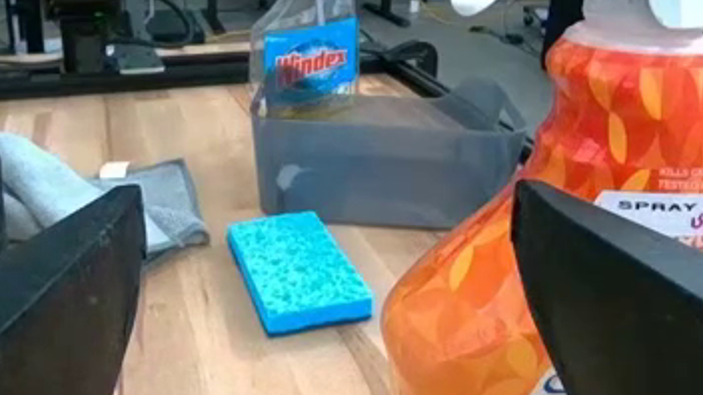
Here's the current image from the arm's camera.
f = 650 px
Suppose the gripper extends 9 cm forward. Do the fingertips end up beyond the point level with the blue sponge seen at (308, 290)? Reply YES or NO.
NO.
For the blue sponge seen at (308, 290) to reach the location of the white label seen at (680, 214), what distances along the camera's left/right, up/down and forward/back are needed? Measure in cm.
right by 9.4, up by 7.5, back by 19.7
